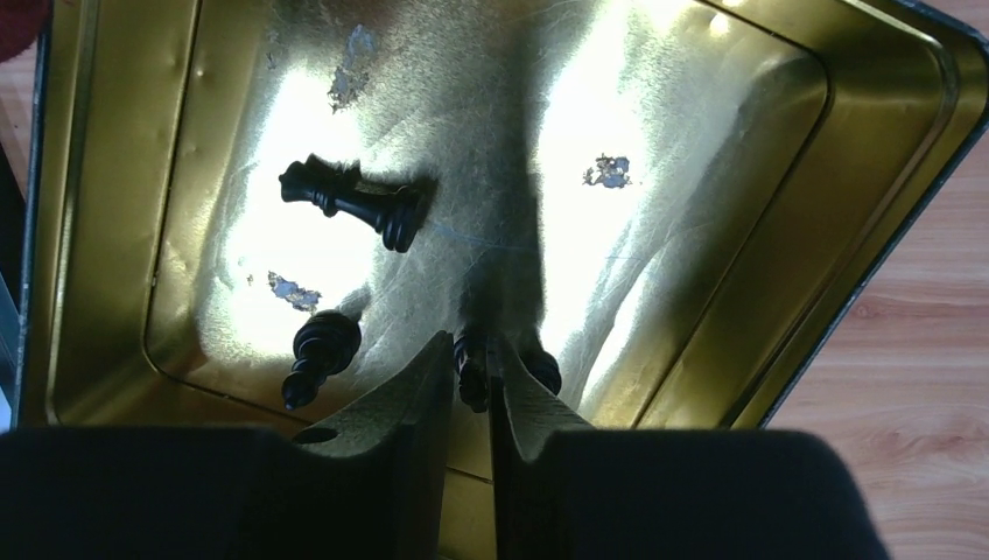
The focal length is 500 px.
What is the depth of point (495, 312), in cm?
16.4
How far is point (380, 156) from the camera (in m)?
0.15
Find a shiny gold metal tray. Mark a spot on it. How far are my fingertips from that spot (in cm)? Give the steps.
Where the fingertips would meet: pixel (469, 343), depth ≈ 14.9 cm
Shiny gold metal tray: pixel (780, 113), depth ≈ 14.1 cm
Ahead = object depth - fingertip depth = 14.1 - 14.9 = -0.8 cm
Right of the fingertips ≈ 8.9 cm
Down from the fingertips ≈ -6.6 cm
Distance = √(ahead² + right² + down²) = √((-0.8)² + 8.9² + (-6.6)²) = 11.1 cm
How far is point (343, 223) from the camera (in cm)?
15.4
